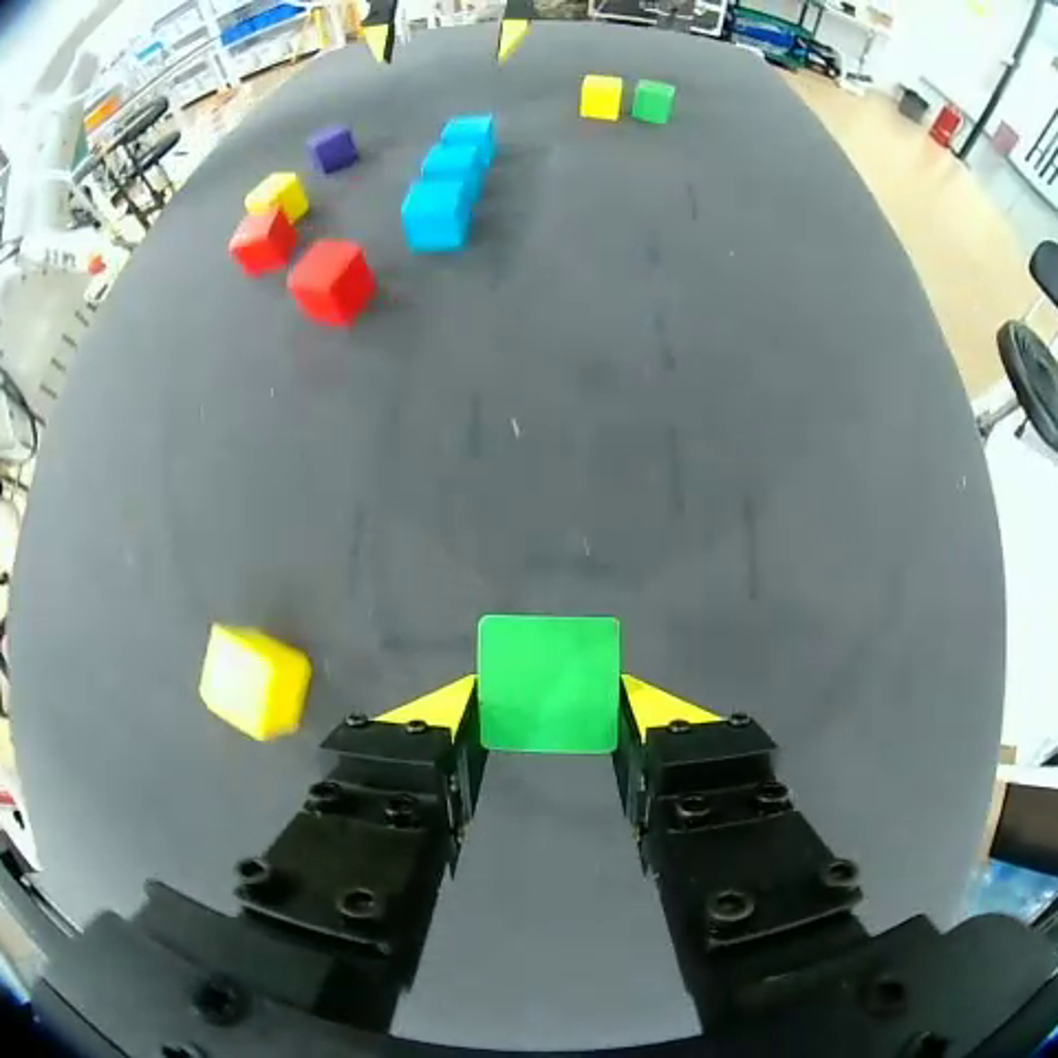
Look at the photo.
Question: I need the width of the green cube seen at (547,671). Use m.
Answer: ~0.027 m

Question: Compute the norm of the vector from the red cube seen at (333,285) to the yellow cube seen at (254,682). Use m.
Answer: ~0.174 m

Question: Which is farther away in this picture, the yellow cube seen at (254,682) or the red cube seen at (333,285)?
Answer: The red cube

